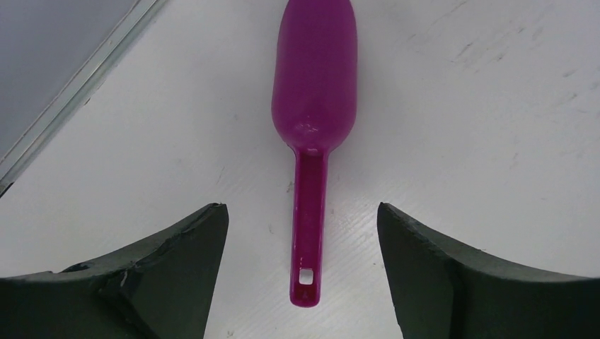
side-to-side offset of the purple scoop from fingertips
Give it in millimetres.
right 7
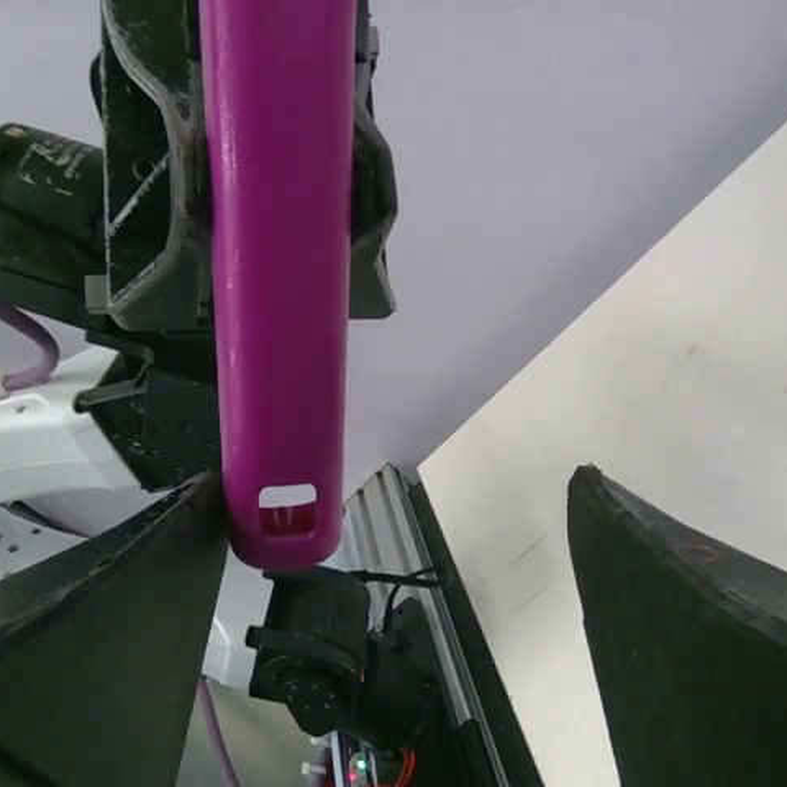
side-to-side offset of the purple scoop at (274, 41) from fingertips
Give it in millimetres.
left 18
